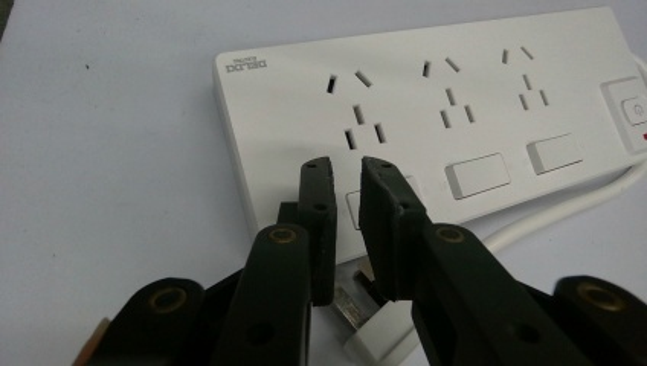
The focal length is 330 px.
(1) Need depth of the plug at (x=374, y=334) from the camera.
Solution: 10.6 cm
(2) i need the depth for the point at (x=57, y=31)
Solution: 13.2 cm
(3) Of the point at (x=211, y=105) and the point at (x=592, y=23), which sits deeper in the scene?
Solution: The point at (x=592, y=23)
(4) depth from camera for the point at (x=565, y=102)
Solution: 15.5 cm
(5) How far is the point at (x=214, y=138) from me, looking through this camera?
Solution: 13.8 cm
